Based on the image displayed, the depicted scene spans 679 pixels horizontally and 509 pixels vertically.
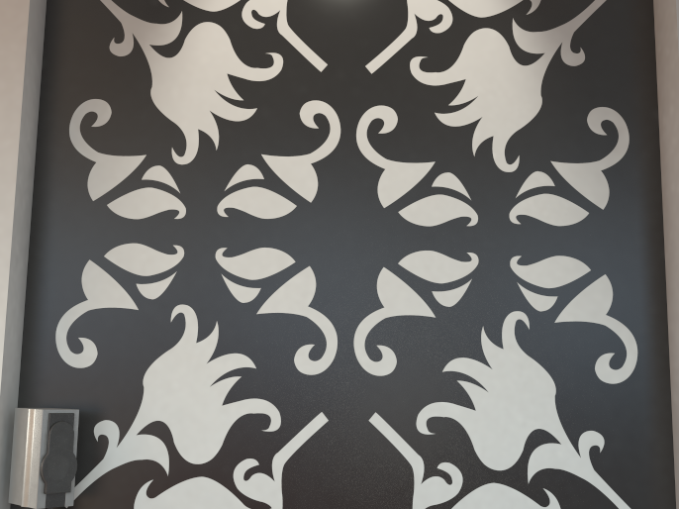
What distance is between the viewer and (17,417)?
9.90 ft

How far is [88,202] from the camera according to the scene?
10.8 feet

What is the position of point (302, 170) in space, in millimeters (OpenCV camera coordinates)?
(-143, -321, 3361)

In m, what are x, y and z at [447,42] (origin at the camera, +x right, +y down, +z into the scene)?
(0.42, -0.83, 3.47)

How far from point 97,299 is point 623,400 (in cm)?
198

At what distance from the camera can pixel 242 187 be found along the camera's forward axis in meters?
3.34

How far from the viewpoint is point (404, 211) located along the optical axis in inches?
132

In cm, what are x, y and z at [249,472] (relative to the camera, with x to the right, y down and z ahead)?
(-33, 79, 318)

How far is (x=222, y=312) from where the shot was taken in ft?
10.7

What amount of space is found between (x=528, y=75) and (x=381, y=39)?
59 centimetres

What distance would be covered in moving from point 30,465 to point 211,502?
0.65 metres

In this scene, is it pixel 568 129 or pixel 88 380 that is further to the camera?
pixel 568 129

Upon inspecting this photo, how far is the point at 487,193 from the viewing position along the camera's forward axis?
3.38 m

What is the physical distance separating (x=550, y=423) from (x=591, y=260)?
2.05 feet

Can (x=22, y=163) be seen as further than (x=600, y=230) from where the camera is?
No

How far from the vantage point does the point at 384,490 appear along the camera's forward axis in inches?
126

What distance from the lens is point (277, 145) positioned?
133 inches

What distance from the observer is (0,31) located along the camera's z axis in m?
3.18

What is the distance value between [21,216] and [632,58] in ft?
7.93

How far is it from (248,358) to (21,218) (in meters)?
0.98
